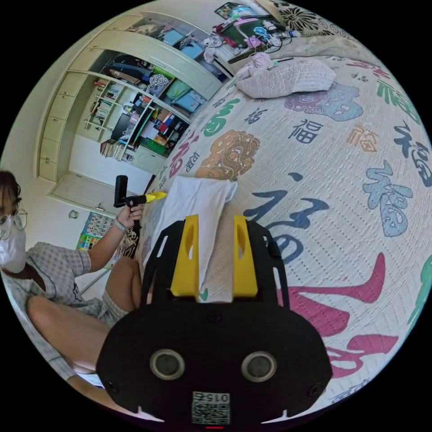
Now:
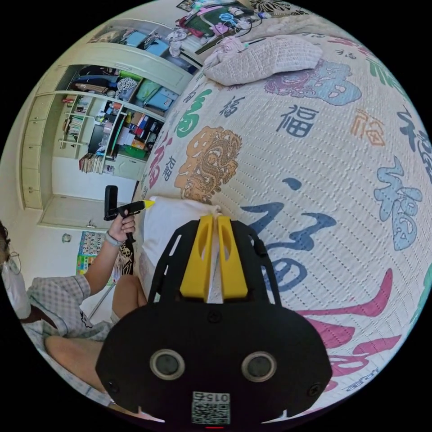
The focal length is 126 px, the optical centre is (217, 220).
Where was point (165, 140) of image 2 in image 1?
[191, 137]
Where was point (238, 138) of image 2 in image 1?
[257, 141]
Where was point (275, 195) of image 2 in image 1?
[281, 184]
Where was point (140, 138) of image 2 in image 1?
[163, 134]
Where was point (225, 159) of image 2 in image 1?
[244, 156]
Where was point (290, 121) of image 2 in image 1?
[300, 131]
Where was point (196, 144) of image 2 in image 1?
[220, 143]
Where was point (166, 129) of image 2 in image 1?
[193, 128]
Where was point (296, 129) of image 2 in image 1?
[304, 138]
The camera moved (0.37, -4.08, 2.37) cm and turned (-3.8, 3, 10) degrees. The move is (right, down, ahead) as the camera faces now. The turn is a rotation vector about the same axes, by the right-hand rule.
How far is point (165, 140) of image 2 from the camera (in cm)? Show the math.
In image 1: (191, 137)
Lens distortion: too large to triangulate
Depth by eye ≈ 37.7 cm
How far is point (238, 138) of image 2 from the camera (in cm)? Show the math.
In image 1: (257, 141)
Lens distortion: too large to triangulate
Depth by eye ≈ 16.0 cm
